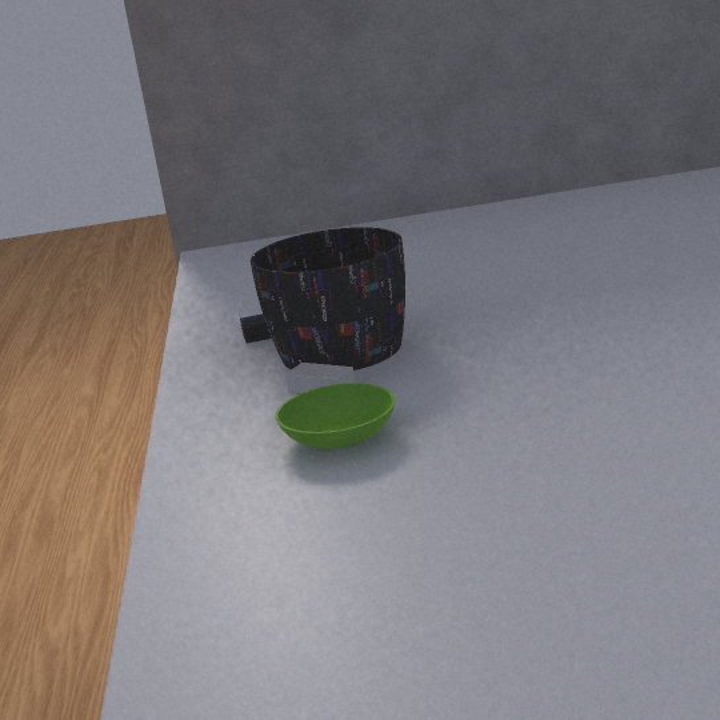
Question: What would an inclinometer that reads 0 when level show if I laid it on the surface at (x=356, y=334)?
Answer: 80°

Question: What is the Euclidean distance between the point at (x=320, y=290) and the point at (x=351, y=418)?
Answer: 0.153m

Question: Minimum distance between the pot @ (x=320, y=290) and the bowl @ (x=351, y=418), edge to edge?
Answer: 0.099m

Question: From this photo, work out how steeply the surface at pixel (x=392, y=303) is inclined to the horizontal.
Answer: 83°

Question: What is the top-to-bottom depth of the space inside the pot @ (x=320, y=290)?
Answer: 0.113m

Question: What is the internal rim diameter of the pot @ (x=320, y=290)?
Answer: 0.159m

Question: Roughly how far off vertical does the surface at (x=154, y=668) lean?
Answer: 90°

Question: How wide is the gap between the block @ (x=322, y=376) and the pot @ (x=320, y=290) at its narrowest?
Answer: 0.014m

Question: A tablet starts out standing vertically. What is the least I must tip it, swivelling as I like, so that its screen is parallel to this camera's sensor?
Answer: 21°

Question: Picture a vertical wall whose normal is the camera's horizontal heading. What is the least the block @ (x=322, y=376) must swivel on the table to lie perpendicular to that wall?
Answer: 56°

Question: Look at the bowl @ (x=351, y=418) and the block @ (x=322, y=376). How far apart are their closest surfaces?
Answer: 0.038m

